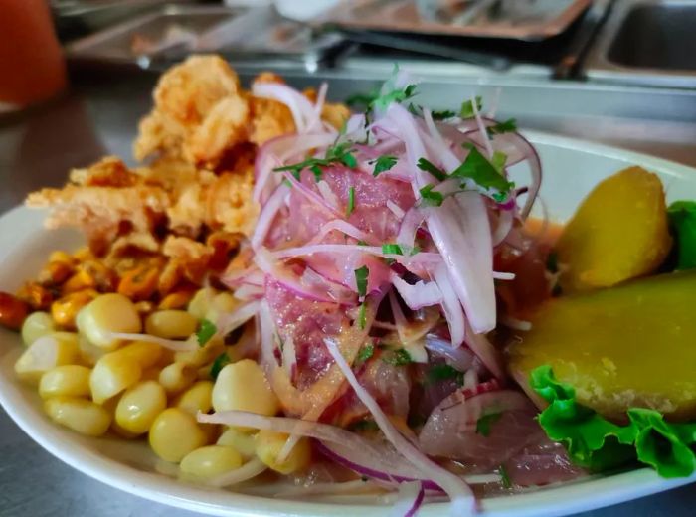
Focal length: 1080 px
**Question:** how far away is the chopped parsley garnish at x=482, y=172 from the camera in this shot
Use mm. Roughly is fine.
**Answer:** 312 mm

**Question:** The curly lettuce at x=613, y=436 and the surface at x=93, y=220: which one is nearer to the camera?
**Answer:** the curly lettuce at x=613, y=436

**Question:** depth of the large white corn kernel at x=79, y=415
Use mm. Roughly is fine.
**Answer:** 320 mm

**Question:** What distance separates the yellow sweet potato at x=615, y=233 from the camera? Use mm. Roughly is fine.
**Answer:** 351 mm

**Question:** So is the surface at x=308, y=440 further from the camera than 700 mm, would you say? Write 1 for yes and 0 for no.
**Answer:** 0

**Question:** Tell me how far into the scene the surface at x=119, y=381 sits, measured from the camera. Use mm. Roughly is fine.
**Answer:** 330 mm

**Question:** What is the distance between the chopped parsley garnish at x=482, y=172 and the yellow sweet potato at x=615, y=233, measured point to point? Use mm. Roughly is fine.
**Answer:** 65 mm

